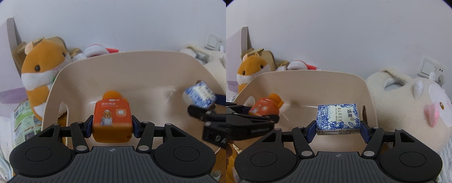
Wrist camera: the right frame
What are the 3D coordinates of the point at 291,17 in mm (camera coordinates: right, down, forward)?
(-168, -290, 266)

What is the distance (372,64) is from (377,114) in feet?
0.733

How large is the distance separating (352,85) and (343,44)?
0.177m

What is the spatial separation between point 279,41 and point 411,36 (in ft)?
1.624

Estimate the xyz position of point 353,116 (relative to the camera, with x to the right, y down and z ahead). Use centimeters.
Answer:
(1.9, 2.3, 13.6)

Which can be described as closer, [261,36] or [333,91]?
[333,91]

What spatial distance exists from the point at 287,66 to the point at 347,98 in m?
0.306

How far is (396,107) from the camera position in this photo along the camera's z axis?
0.582ft

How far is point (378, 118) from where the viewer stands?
0.198m

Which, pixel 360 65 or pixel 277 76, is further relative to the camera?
pixel 360 65

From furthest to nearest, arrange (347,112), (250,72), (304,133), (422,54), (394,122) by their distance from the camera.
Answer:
(422,54) > (250,72) > (394,122) > (347,112) > (304,133)

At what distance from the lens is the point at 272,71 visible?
232 mm

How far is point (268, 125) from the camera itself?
0.145 metres

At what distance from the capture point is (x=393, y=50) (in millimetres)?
300

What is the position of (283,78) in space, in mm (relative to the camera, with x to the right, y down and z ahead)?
(-143, -53, 244)

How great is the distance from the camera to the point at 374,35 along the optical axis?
282mm

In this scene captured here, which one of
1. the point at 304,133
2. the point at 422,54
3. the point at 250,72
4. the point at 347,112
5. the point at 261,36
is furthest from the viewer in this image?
the point at 261,36

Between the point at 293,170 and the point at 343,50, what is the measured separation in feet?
1.193

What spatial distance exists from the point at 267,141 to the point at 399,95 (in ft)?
0.739

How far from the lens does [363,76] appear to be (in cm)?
39.6

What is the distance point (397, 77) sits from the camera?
10.24 inches

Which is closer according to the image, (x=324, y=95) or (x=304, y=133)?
(x=304, y=133)

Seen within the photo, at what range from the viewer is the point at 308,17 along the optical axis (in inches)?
10.45
